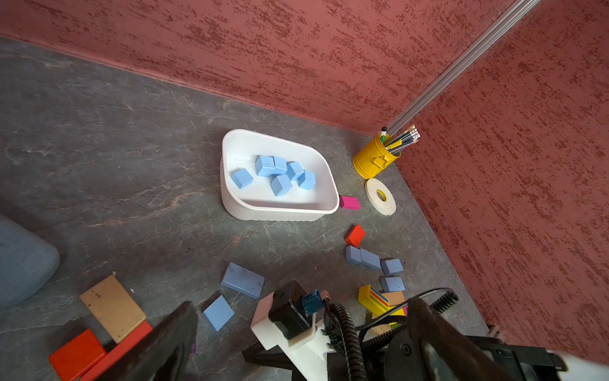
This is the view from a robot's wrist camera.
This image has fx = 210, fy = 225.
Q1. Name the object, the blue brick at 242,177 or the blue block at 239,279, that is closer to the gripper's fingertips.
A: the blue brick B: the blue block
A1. B

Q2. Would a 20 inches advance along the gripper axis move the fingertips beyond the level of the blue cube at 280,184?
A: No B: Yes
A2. B

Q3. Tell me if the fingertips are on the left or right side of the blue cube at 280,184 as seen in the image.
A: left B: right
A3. B

